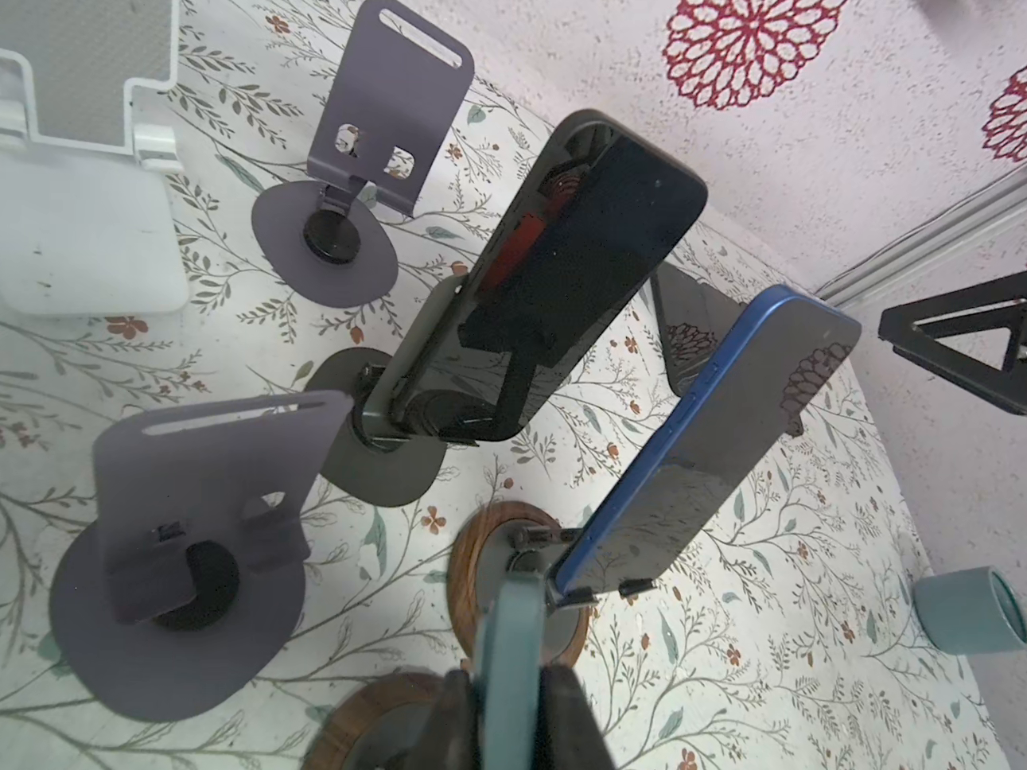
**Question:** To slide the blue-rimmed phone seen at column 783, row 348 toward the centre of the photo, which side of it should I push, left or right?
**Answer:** right

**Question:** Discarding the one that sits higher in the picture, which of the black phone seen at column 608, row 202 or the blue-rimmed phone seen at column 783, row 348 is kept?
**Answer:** the blue-rimmed phone

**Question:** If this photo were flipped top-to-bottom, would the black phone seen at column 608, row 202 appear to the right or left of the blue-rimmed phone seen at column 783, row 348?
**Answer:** left

